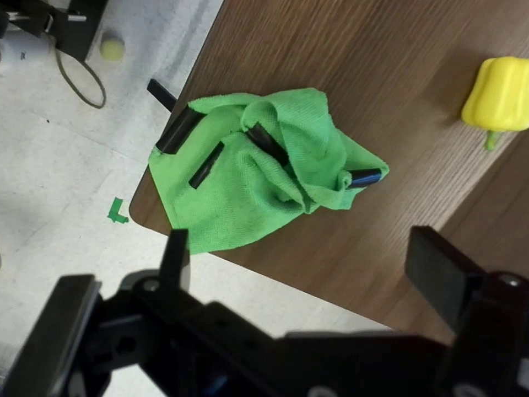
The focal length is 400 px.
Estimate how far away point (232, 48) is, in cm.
32.4
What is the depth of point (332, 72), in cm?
33.3
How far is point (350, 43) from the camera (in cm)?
32.4
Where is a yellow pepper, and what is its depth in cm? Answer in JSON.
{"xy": [500, 105], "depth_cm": 31.8}
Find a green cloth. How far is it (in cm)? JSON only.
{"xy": [252, 194], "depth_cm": 33.7}
